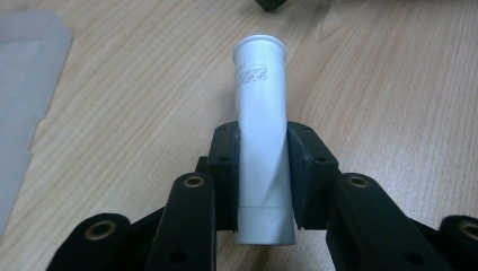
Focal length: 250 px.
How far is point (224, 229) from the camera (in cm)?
8.2
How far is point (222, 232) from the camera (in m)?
0.098
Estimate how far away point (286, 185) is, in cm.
9.0
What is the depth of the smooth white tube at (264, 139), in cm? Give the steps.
Real size ≈ 1.8 cm
Opposite edges: (241, 140), (287, 139)
Size in the image = √((287 - 241)² + (140 - 139)²) = 46 px
Depth = focal length × real size / size in the image = 250 × 1.8 / 46 = 9.8 cm
